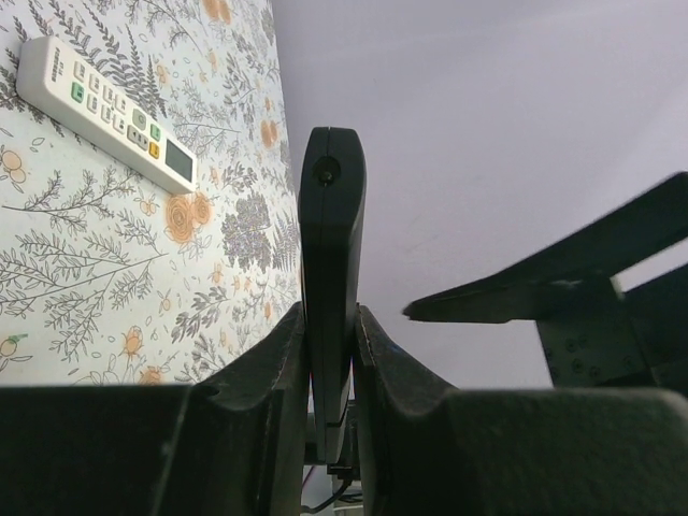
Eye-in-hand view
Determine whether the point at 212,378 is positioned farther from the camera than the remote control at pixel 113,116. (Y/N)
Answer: N
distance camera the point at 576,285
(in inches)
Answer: 6.9
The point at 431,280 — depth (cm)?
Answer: 75.3
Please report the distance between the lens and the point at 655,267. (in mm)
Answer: 703
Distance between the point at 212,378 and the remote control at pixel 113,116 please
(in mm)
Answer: 241
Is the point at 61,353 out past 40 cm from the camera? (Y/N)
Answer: N
